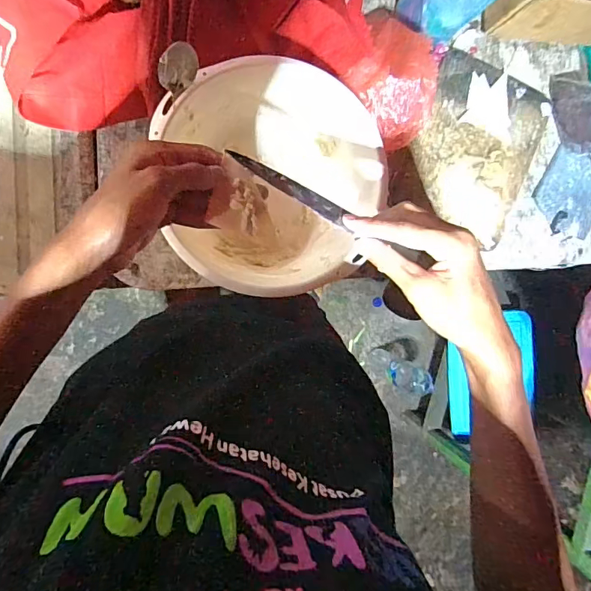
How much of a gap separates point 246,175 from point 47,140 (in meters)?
0.310

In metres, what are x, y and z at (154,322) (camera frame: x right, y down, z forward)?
(-0.147, 0.025, 0.456)

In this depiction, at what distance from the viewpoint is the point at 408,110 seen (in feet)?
1.602

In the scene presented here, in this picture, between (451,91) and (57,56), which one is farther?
(451,91)

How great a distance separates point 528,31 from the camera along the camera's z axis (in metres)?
0.543

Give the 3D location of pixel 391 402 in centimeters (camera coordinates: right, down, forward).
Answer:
(32.1, 35.3, 156.5)

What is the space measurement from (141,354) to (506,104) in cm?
55.5

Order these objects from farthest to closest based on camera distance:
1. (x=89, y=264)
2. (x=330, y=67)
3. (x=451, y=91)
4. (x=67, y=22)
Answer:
(x=451, y=91)
(x=330, y=67)
(x=67, y=22)
(x=89, y=264)

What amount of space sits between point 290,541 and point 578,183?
2.054 feet

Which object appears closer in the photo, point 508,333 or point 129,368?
point 508,333

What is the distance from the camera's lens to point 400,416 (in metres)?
1.575

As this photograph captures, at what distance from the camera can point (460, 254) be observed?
0.326 metres

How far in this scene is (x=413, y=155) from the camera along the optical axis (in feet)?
1.854

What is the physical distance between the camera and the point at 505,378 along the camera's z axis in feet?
1.129

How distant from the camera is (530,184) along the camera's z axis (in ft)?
2.010

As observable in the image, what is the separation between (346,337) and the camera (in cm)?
152.0

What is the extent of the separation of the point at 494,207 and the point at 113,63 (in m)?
0.495

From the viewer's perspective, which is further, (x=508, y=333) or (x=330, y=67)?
(x=330, y=67)

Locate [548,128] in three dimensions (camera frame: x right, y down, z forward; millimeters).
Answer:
(350, -235, 612)

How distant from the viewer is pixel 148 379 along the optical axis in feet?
1.438

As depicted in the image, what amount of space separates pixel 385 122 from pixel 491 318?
274mm

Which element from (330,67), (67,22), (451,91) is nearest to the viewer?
(67,22)

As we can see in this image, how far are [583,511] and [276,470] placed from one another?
0.873 m
